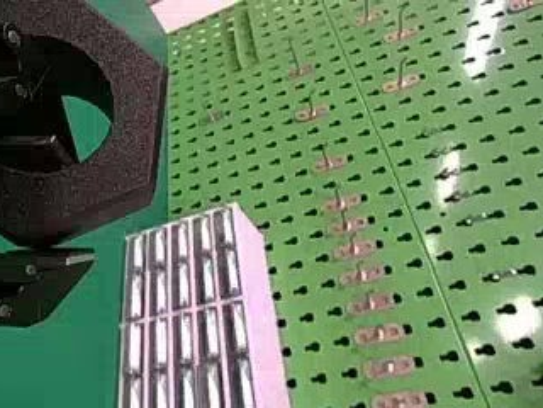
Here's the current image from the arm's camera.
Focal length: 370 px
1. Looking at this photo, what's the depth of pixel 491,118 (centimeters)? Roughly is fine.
73 centimeters, roughly.
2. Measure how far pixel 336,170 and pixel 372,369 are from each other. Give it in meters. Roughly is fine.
About 0.38 meters.
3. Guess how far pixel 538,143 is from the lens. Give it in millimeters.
676 millimeters, roughly.
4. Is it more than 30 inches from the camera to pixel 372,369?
no
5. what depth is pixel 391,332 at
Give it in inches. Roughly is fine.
24 inches or so.
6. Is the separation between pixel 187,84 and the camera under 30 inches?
no
